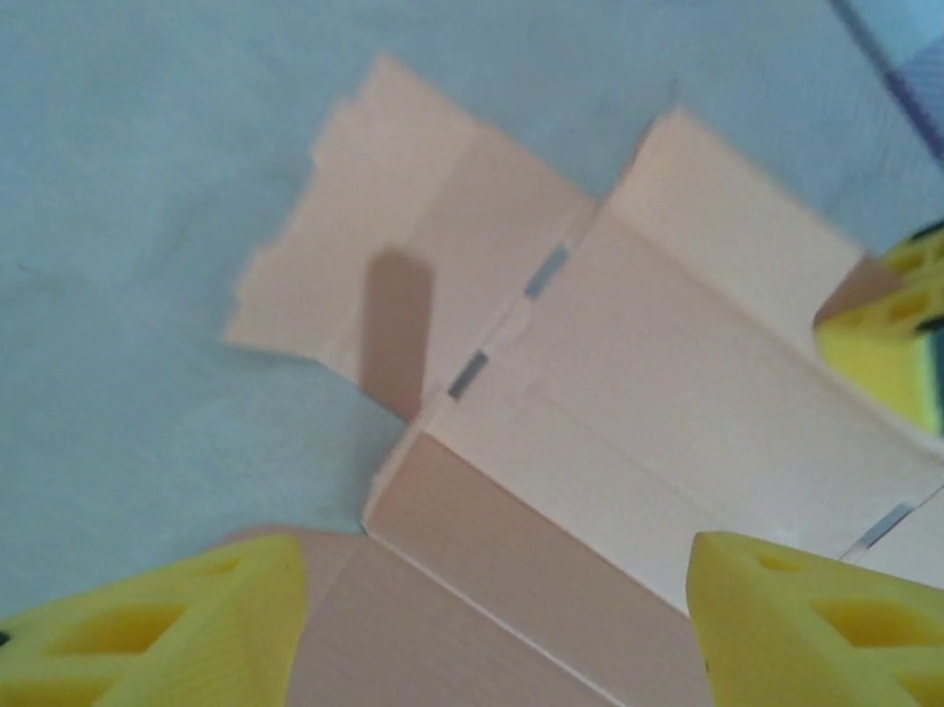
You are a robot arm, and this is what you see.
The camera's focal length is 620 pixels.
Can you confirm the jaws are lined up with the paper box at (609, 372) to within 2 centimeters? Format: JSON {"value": false}
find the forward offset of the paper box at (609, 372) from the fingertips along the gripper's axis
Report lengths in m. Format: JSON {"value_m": 0.113}
